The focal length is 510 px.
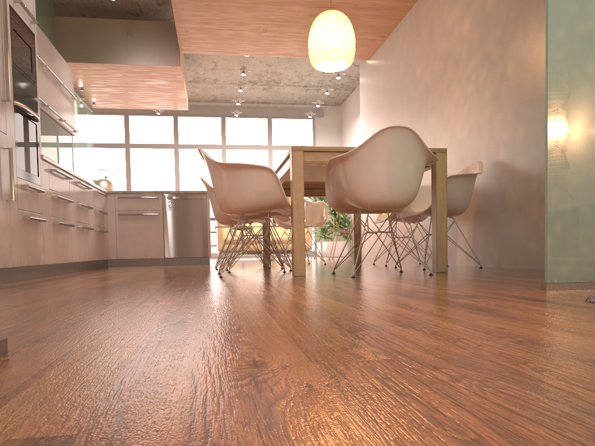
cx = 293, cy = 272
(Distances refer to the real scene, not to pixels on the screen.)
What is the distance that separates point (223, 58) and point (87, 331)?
842 centimetres

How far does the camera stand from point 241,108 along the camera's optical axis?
1124cm

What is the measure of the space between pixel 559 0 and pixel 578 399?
1847mm

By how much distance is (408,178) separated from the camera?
3.03m

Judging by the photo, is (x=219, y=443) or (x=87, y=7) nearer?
(x=219, y=443)

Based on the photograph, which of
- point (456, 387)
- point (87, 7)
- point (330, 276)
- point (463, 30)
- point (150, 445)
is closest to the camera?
point (150, 445)

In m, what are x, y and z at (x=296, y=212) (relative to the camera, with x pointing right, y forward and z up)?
(0.01, 3.21, 0.38)

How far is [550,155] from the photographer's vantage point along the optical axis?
6.20 feet

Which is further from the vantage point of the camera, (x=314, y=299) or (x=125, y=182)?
(x=125, y=182)

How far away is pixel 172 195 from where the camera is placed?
242 inches

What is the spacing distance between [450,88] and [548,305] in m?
3.86

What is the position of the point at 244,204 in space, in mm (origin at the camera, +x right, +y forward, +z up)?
(-319, 3315, 440)

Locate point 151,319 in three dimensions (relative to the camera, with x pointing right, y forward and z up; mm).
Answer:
(-364, 1311, -118)

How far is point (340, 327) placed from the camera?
43.7 inches

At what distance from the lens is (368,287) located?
2.21m

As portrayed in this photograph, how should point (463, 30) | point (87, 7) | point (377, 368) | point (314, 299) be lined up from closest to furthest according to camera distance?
point (377, 368) < point (314, 299) < point (463, 30) < point (87, 7)

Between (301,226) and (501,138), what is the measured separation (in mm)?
1880

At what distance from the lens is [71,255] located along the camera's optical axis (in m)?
4.46

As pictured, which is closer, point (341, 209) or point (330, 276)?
point (330, 276)

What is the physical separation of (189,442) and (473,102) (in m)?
4.53

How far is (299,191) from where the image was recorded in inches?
126

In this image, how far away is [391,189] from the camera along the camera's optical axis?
3.01 meters

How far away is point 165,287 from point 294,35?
16.1ft
